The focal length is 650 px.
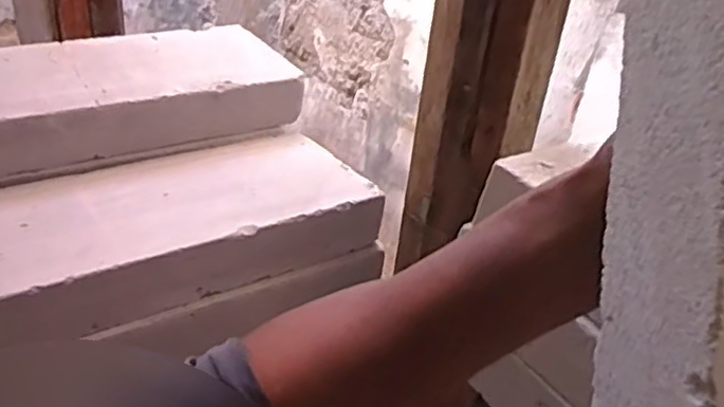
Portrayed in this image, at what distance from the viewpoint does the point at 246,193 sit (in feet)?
2.415

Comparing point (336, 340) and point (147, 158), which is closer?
point (336, 340)

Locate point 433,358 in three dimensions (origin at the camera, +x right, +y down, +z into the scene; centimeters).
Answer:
(3.6, 8.1, 35.1)

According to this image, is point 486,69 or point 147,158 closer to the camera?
point 486,69

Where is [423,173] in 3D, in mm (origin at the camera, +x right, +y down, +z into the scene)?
(65, -34, 744)

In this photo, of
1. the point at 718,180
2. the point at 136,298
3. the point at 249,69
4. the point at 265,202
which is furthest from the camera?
the point at 249,69

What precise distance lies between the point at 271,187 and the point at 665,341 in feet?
1.791

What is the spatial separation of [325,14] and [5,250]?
2016 mm

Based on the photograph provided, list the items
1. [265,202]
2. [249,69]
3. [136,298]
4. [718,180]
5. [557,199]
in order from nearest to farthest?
[718,180], [557,199], [136,298], [265,202], [249,69]

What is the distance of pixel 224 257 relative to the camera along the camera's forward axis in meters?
0.676

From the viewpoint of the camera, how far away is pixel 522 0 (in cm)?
60.0

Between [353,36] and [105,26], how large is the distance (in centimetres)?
135.1

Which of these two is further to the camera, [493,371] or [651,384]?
[493,371]

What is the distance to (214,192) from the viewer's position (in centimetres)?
72.9

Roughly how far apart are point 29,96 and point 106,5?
1.530 ft

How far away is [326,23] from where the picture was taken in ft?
8.073

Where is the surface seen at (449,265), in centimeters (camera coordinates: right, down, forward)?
(4.4, 3.2, 34.7)

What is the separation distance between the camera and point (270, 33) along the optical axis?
8.632 ft

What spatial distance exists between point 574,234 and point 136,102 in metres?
0.563

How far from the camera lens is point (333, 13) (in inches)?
95.16

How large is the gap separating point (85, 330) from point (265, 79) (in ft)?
1.290

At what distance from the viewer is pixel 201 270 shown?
657mm

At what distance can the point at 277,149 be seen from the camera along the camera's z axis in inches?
33.11
